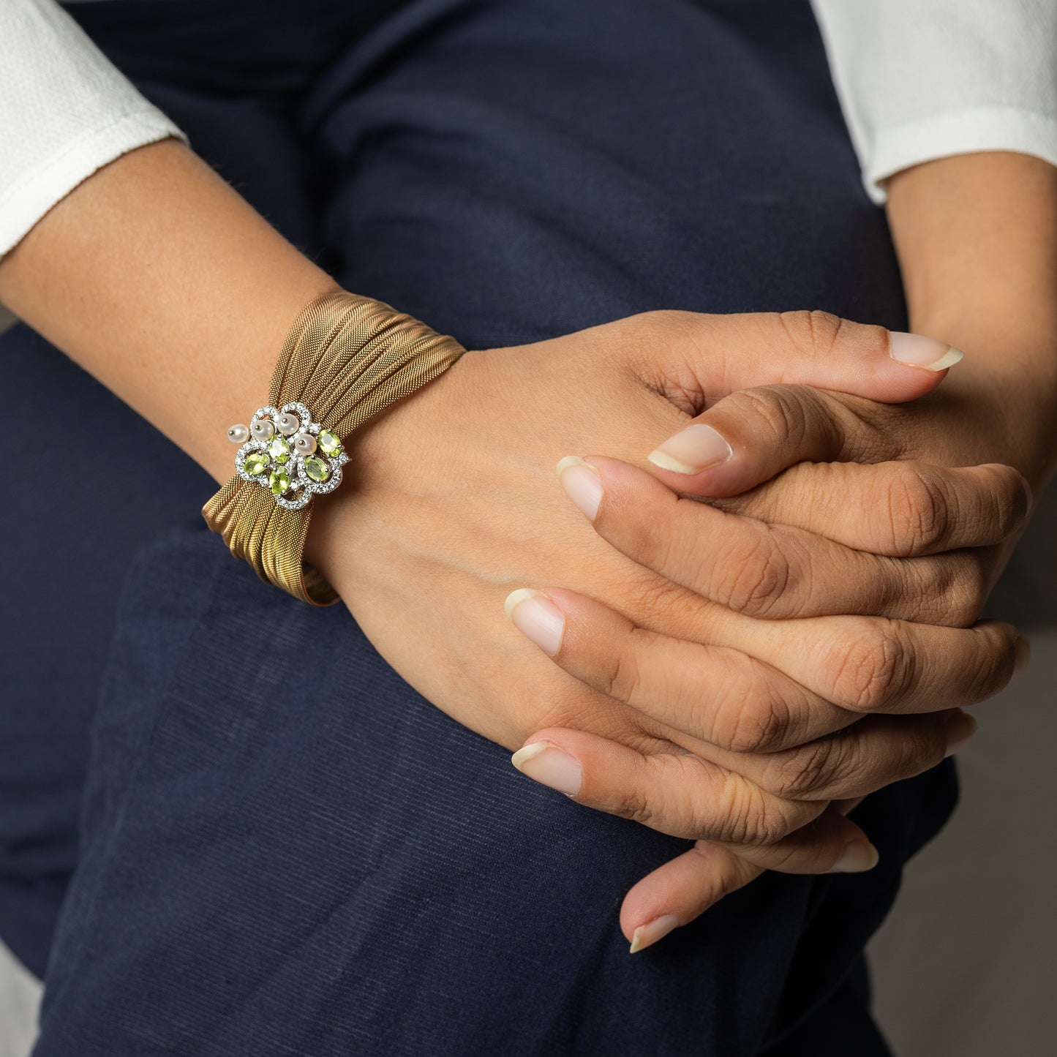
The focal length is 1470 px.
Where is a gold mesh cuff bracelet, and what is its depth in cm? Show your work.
Pixel: (316, 428)
Edge pixels: (246, 559), (386, 306)
Size in the image = sqrt((386 - 246)^2 + (559 - 306)^2) = 289 px
Actual size: about 5.8 cm
Distance from the camera = focal length * actual size / size in the image = 1470 * 5.8 / 289 = 29.5 cm
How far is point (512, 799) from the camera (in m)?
0.297
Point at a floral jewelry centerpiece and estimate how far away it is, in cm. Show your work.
Pixel: (289, 455)
Edge pixels: (232, 426), (341, 481)
Size in the image = sqrt((341 - 232)^2 + (481 - 426)^2) = 122 px
Actual size: about 2.4 cm
Distance from the camera = focal length * actual size / size in the image = 1470 * 2.4 / 122 = 28.9 cm
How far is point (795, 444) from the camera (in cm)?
27.7
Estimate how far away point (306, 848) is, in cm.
30.3
